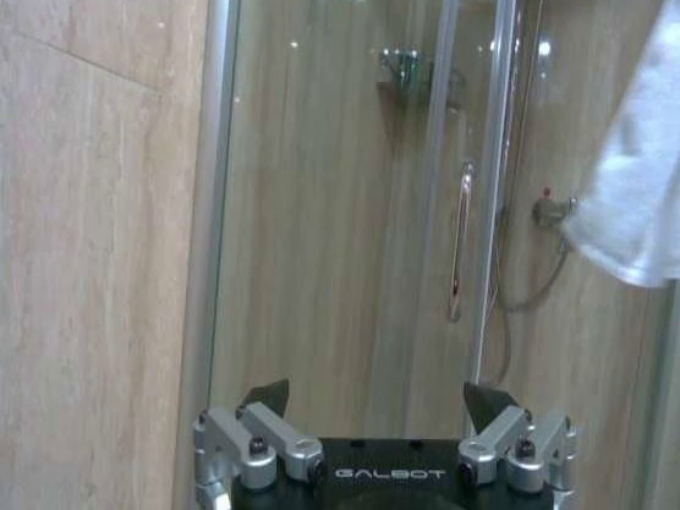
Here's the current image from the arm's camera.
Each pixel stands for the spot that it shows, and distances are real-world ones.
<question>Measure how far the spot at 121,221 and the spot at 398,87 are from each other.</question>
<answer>about 16.0 inches</answer>
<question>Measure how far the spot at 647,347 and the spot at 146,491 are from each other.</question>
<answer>about 48.6 inches</answer>
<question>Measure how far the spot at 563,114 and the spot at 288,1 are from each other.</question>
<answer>about 36.1 inches</answer>
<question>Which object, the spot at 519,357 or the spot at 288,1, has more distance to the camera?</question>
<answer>the spot at 519,357</answer>
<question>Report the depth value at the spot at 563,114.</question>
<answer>about 46.1 inches</answer>
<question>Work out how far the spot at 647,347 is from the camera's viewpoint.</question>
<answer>about 41.5 inches</answer>
